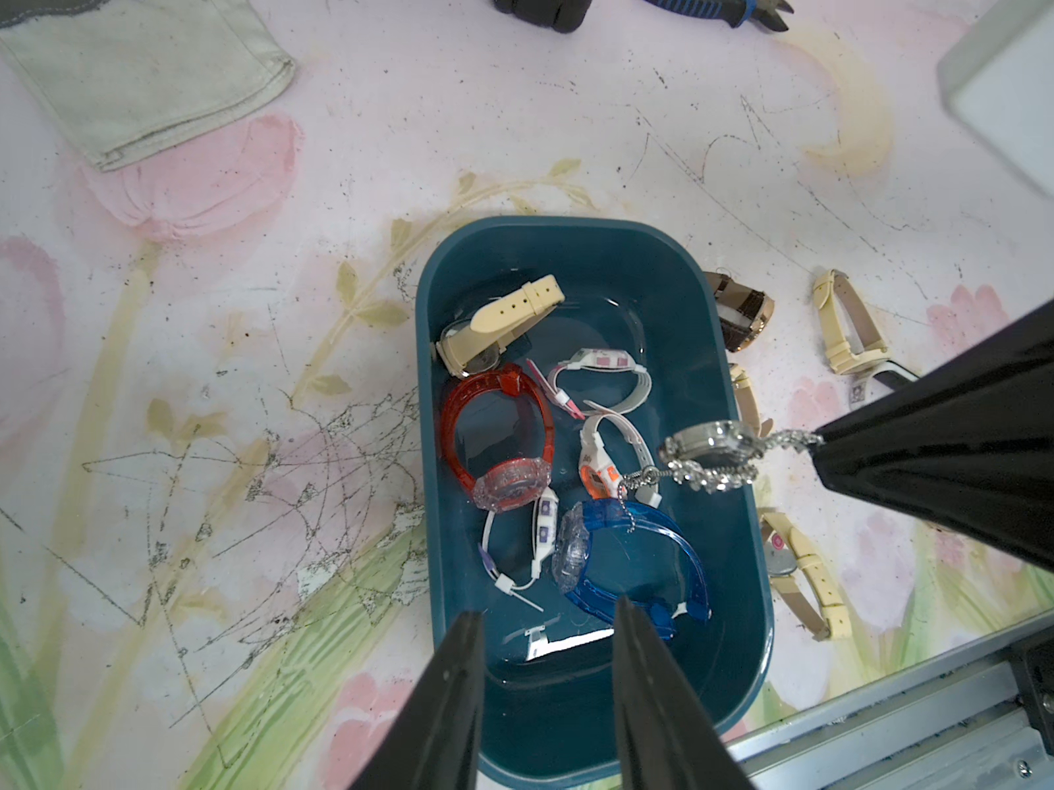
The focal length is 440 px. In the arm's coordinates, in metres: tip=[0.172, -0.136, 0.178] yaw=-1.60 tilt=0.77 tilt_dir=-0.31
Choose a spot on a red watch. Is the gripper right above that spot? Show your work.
Red watch: pixel (512, 484)
Where the gripper would land: (473, 560)
Error right in the image ≈ 0.013 m
Error up in the image ≈ 0.036 m
Image right, in the arm's axes = (cos(yaw), sin(yaw)) = (cos(-1.60), sin(-1.60)) = (-0.029, -1.000)
Image up, in the arm's axes = (-sin(yaw), cos(yaw)) = (1.000, -0.029)
Move = error right · image right + error up · image up = 0.013 · (-0.029, -1.000) + 0.036 · (1.000, -0.029) = (0.036, -0.014) m
Goal = tip + move = (0.172, -0.136) + (0.036, -0.014) = (0.208, -0.150) m
Distance to move = √(0.036² + (-0.014)²) = 0.039 m
Lined up (within 0.02 m)? 0.039 ≥ 0.02, so no
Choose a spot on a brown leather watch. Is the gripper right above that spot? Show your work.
Brown leather watch: pixel (745, 303)
Where the gripper would land: (473, 560)
Error right in the image ≈ 0.190 m
Error up in the image ≈ 0.164 m
Image right, in the arm's axes = (cos(yaw), sin(yaw)) = (cos(-1.60), sin(-1.60)) = (-0.029, -1.000)
Image up, in the arm's axes = (-sin(yaw), cos(yaw)) = (1.000, -0.029)
Move = error right · image right + error up · image up = 0.190 · (-0.029, -1.000) + 0.164 · (1.000, -0.029) = (0.158, -0.195) m
Goal = tip + move = (0.172, -0.136) + (0.158, -0.195) = (0.330, -0.331) m
Distance to move = √(0.158² + (-0.195)²) = 0.251 m
Lined up (within 0.02 m)? 0.251 ≥ 0.02, so no
